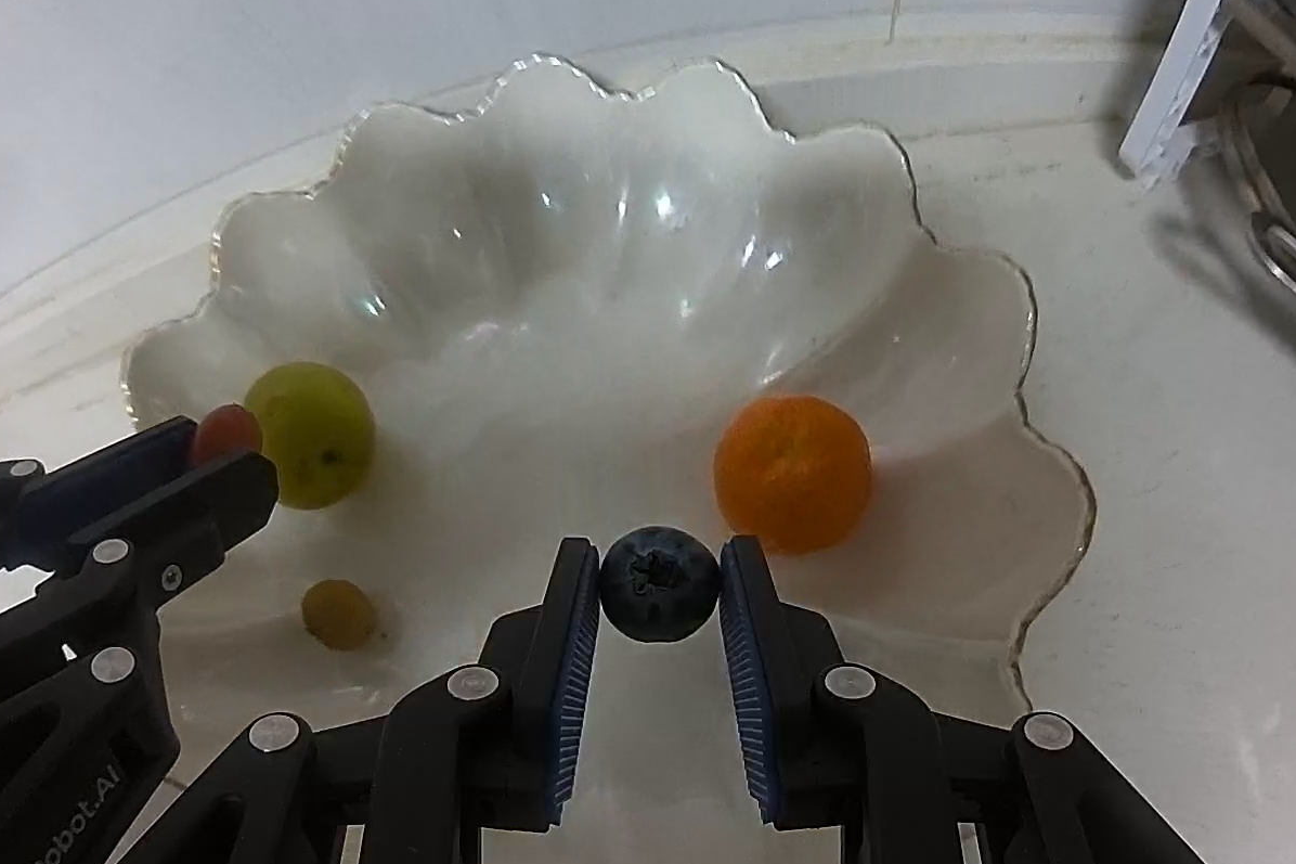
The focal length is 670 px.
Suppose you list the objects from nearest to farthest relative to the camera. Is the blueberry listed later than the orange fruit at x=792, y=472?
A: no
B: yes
A
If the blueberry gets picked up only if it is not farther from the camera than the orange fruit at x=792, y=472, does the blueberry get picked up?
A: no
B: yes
B
